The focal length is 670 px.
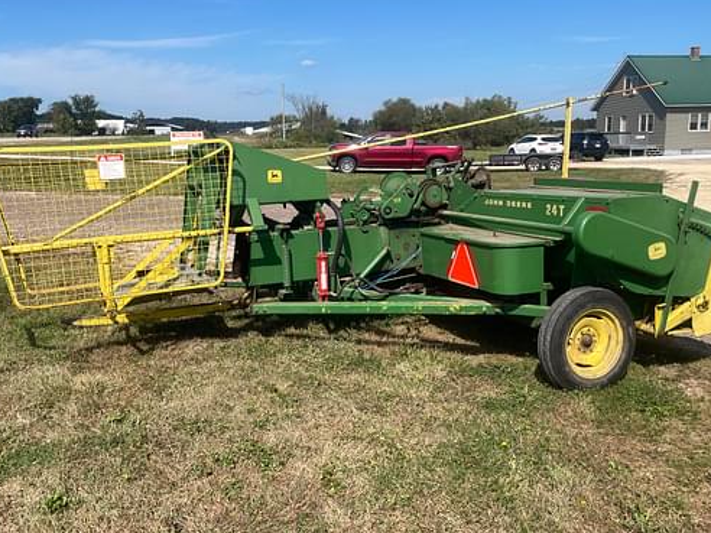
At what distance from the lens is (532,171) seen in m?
27.0

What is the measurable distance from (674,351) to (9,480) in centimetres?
455

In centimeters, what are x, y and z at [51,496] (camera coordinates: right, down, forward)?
(-140, 106, 312)

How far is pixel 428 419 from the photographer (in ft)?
12.7

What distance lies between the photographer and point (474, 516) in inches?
117

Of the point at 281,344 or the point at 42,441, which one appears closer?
the point at 42,441

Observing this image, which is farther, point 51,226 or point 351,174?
point 351,174

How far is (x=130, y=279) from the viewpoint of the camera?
4.74m

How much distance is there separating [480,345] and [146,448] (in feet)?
8.61

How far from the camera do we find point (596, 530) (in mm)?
2895

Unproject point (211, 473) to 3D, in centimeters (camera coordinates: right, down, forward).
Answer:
(-71, 102, 333)

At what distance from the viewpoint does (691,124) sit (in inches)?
1573

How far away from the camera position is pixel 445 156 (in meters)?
24.9

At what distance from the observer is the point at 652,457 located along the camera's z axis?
3.50 meters

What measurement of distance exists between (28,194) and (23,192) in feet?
0.23

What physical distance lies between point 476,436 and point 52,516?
6.90ft

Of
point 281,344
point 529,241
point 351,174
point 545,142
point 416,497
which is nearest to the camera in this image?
point 416,497

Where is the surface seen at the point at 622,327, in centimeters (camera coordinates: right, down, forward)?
(171, 39, 432)

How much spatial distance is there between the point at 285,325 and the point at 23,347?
1973 millimetres

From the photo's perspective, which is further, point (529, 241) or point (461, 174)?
point (461, 174)

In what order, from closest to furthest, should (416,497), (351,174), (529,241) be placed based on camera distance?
(416,497)
(529,241)
(351,174)

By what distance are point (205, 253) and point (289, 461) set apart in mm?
1991

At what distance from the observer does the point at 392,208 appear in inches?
203
